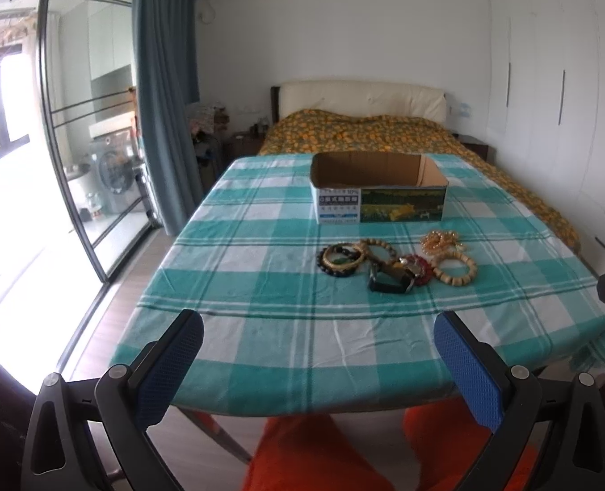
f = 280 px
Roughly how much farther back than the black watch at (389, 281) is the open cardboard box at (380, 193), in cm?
Around 10.4 centimeters
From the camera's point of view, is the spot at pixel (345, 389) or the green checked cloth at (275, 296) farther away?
The green checked cloth at (275, 296)
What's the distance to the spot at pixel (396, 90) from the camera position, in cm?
Around 223.2 centimeters
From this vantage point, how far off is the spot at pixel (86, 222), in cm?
Around 229.0 centimeters
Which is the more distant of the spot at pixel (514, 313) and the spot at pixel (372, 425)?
The spot at pixel (372, 425)
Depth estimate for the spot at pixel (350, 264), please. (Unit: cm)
Around 43.0 centimeters
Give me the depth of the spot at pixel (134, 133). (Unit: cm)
Around 177.2 centimeters
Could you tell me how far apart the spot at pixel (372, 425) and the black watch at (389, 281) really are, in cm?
Around 72.5 centimeters
